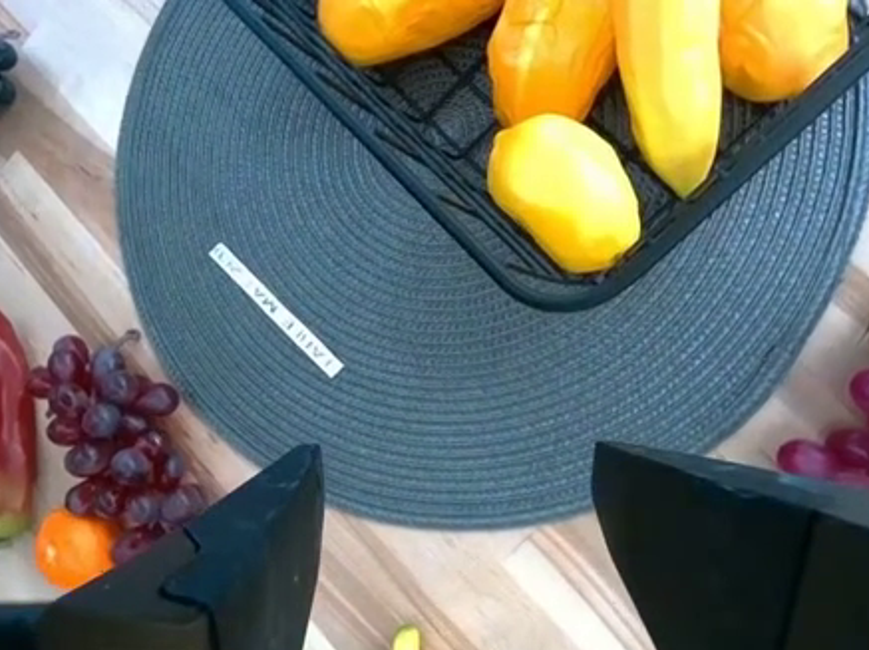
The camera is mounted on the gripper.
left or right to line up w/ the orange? left
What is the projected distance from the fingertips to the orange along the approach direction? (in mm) 174
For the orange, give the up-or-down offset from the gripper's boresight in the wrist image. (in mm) 142 down
